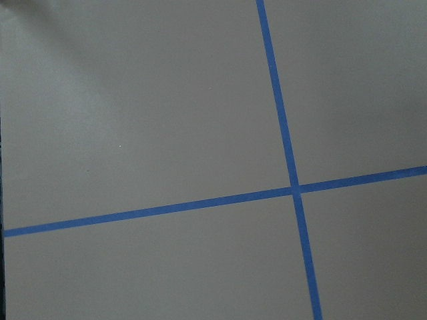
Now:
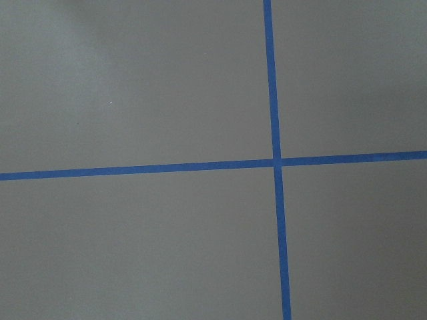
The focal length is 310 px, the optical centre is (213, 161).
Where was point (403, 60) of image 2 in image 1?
[410, 73]
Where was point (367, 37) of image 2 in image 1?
[370, 55]
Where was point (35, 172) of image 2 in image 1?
[48, 224]
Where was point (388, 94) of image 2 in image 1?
[400, 109]
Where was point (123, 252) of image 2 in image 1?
[145, 300]
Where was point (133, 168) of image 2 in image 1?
[148, 210]
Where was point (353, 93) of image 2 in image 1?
[364, 112]
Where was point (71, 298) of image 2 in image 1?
out of view
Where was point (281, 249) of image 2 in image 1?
[311, 281]
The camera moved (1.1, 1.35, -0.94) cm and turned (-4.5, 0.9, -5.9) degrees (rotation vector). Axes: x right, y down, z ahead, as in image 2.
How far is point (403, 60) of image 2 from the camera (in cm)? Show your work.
Same point in image 1: (410, 73)
Lens distortion: small
Without the rotation = (410, 73) rotated by (4.5, -0.9, 5.9) degrees = (417, 68)
Disparity in x = 417 - 403 = 14 px
Pixels from centre = 417 - 213 = 204 px
Depth = (focal length * move right - pixels from centre * move ahead) / disparity = (310 * 1.1 - 204 * (-0.94)) / 14 = (341 - (-191.76)) / 14 = 532.76 / 14 = 38.1 cm
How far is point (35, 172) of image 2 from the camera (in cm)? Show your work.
Same point in image 1: (48, 224)
Lens distortion: small
Without the rotation = (48, 224) rotated by (4.5, -0.9, 5.9) degrees = (39, 182)
Disparity in y = 182 - 172 = 10 px
Pixels from centre = 182 - 161 = 21 px
Depth = (focal length * move down - pixels from centre * move ahead) / disparity = (310 * 1.35 - 21 * (-0.94)) / 10 = (418.5 - (-19.74)) / 10 = 438.24 / 10 = 43.8 cm
